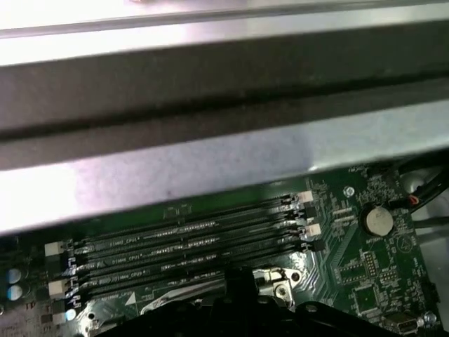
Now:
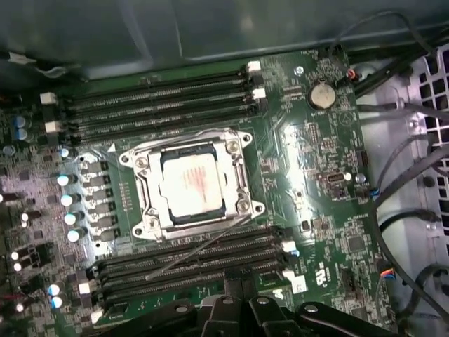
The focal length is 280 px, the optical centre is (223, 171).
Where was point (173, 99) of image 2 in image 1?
[207, 234]
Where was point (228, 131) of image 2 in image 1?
[274, 270]
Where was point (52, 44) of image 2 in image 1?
hidden
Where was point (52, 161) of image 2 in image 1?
[52, 323]
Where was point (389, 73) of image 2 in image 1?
[441, 186]
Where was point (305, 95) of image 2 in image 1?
[357, 218]
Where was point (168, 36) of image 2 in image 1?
hidden
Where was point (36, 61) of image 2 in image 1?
hidden
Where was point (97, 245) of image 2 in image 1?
out of view
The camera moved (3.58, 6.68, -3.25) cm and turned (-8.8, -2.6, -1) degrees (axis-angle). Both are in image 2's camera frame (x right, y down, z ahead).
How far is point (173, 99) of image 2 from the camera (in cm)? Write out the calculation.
In image 1: (207, 234)
Lens distortion: small
Corrected for the turn = (207, 234) rotated by (8.8, 2.6, 1) degrees = (219, 190)
Shift in y = 190 − 99 = 91 px
Pixels from centre = 190 − 171 = 19 px
Depth = (focal length × move down − pixels from centre × move ahead) / shift = (280 × 6.68 − 19 × (-3.25)) / 91 = (1870.4 − (-61.75)) / 91 = 1932.15 / 91 = 21.2 cm
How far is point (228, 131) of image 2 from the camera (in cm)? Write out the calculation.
In image 1: (274, 270)
Lens distortion: small
Corrected for the turn = (274, 270) rotated by (8.8, 2.6, 1) degrees = (284, 225)
Shift in y = 225 − 131 = 94 px
Pixels from centre = 225 − 171 = 54 px
Depth = (focal length × move down − pixels from centre × move ahead) / shift = (280 × 6.68 − 54 × (-3.25)) / 94 = (1870.4 − (-175.5)) / 94 = 2045.9 / 94 = 21.8 cm
